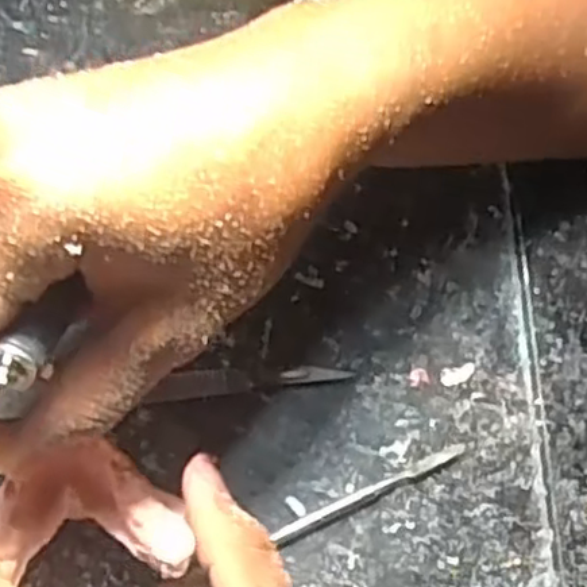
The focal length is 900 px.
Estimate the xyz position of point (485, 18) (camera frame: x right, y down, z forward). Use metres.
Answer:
(0.057, -0.082, 0.275)

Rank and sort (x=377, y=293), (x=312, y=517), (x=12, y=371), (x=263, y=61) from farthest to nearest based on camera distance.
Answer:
(x=377, y=293) → (x=312, y=517) → (x=263, y=61) → (x=12, y=371)

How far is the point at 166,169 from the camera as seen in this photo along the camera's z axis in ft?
0.701

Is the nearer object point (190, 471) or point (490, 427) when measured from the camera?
point (190, 471)

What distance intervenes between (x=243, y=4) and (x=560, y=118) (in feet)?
0.496

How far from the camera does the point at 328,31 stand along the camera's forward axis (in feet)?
0.845

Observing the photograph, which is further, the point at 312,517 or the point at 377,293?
the point at 377,293

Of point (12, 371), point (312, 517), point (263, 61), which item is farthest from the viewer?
point (312, 517)

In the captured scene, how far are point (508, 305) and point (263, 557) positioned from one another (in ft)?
0.523

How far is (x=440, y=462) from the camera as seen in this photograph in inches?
13.24

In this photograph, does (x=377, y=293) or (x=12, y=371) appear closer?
(x=12, y=371)

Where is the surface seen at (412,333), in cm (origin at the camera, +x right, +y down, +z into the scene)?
(4.5, 1.6, 35.3)

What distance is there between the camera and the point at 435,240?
0.367 meters

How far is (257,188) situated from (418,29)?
0.249ft

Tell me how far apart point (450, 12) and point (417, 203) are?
109mm

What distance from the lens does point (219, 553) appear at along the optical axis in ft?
0.826

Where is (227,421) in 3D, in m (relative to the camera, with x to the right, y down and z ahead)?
(-0.025, 0.048, 0.333)

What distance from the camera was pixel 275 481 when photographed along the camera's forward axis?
329 millimetres

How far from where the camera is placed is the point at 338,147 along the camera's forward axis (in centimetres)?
24.3

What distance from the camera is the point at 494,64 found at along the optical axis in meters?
0.278

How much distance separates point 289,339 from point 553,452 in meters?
0.106

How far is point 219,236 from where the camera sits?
0.225 m

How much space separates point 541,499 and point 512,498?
1.1 cm
